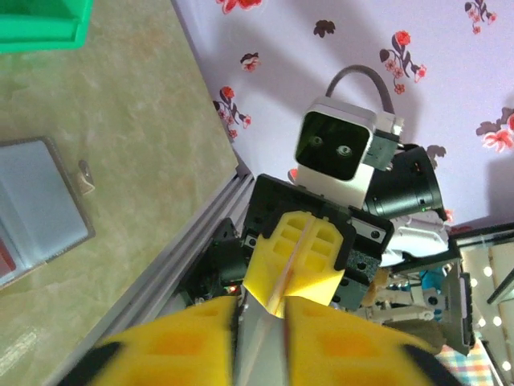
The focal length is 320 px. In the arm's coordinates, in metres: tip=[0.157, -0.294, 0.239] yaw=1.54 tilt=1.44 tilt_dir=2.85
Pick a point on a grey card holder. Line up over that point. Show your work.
Grey card holder: pixel (36, 213)
Going straight down, the gripper lands: left of the image
Offset right in the image ≈ 0.015 m
Offset up in the image ≈ 0.119 m
Image right, in the arm's axes = (cos(yaw), sin(yaw)) = (cos(1.54), sin(1.54)) = (0.031, 1.000)
Image up, in the arm's axes = (-sin(yaw), cos(yaw)) = (-1.000, 0.031)
Move = offset right × image right + offset up × image up = 0.015 × (0.031, 1.000) + 0.119 × (-1.000, 0.031) = (-0.119, 0.019) m
Target = tip + move = (0.157, -0.294) + (-0.119, 0.019) = (0.038, -0.275) m
Length of the move = √((-0.119)² + 0.019²) = 0.121 m
Lined up before the move (within 0.02 m)? 0.121 ≥ 0.02, so no
